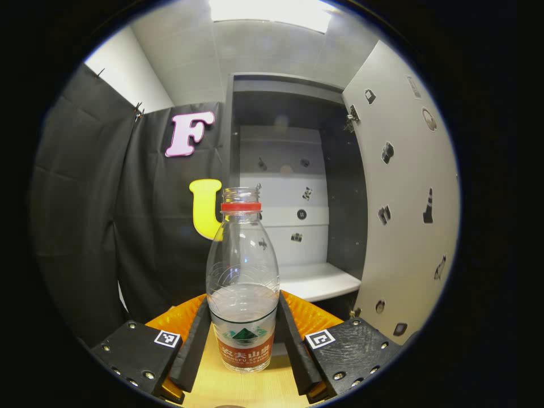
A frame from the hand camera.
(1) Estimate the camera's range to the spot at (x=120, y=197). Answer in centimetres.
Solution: 84.7 centimetres.
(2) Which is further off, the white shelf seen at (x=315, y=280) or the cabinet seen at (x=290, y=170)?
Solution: The cabinet.
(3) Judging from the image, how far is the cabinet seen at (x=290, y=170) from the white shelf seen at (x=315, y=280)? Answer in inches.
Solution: 17.9 inches.
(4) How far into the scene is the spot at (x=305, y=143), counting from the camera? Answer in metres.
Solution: 0.706 metres.
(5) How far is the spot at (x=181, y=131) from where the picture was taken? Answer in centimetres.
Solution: 93.9 centimetres.
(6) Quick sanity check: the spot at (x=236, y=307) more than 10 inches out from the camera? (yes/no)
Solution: No.
